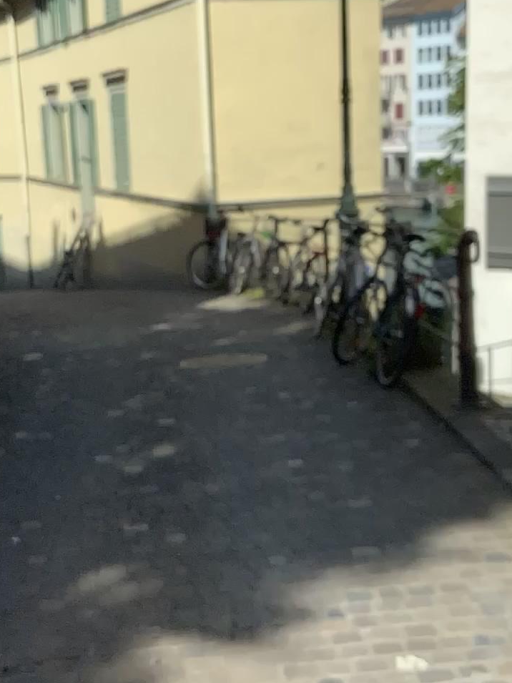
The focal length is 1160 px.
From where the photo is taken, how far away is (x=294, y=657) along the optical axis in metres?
3.31

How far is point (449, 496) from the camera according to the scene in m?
4.79

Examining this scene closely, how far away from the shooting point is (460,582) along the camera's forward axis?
12.5 ft

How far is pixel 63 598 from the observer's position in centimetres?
391

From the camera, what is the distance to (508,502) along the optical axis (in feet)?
15.4
